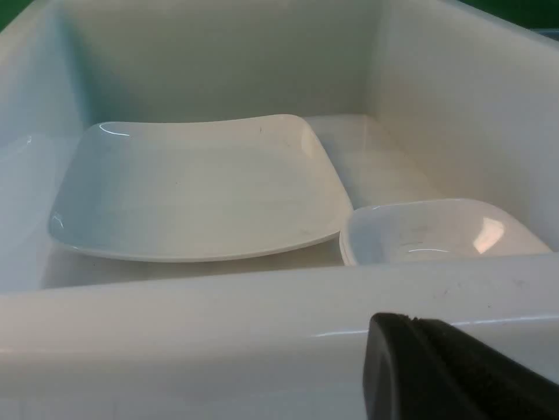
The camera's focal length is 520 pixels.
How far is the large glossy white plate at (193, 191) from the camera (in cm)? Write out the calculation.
True size ≈ 24.0 cm
Opposite edges: (57, 195), (341, 183)
Apparent size = sqrt((341 - 57)^2 + (195 - 183)^2) = 284 px
Depth = focal length * true size / apparent size = 520 * 24.0 / 284 = 43.9 cm
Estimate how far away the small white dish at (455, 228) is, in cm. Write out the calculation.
True size ≈ 11.4 cm
Opposite edges: (340, 236), (521, 224)
Apparent size = sqrt((521 - 340)^2 + (236 - 224)^2) = 181 px
Depth = focal length * true size / apparent size = 520 * 11.4 / 181 = 32.8 cm
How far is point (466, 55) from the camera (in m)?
0.398
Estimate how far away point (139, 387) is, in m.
0.136
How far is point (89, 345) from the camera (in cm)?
13.3
